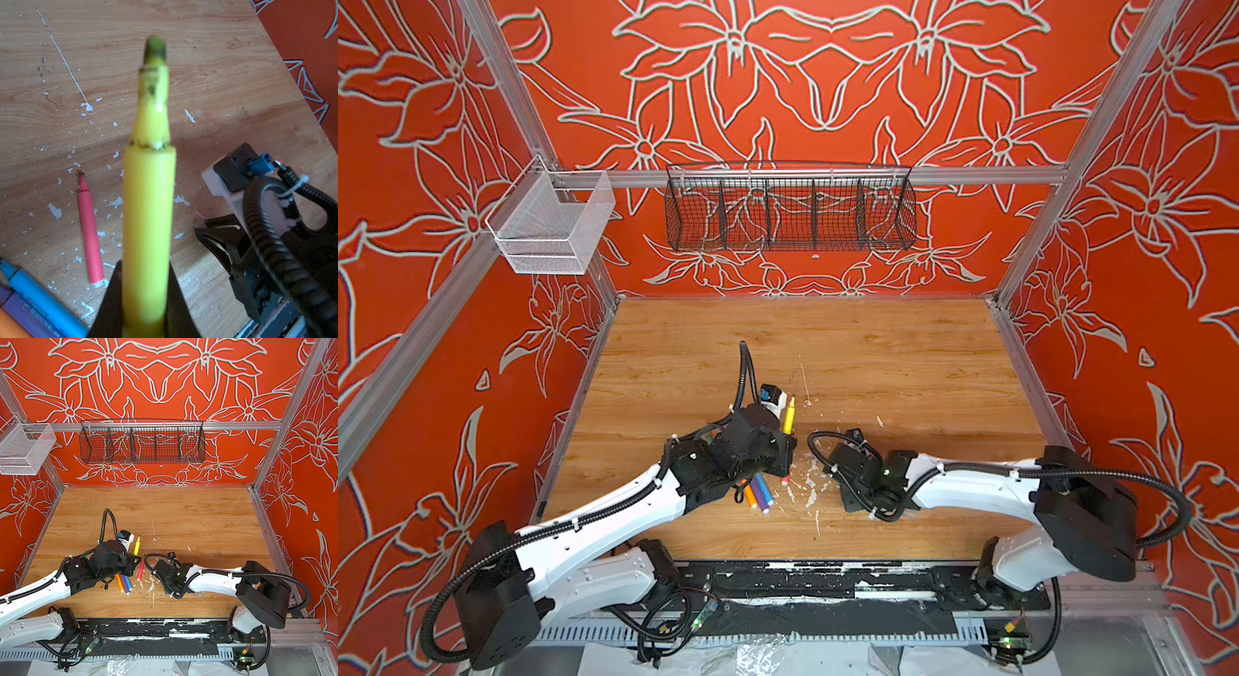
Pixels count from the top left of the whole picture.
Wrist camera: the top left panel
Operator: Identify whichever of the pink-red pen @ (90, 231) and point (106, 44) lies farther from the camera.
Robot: point (106, 44)
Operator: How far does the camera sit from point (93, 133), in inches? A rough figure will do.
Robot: 10 in
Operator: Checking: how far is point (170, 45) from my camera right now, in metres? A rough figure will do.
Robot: 0.37 m
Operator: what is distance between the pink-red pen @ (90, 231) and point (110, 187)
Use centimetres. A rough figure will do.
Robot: 6 cm
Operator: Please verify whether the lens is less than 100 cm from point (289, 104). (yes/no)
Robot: yes
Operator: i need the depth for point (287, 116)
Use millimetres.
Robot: 482 mm
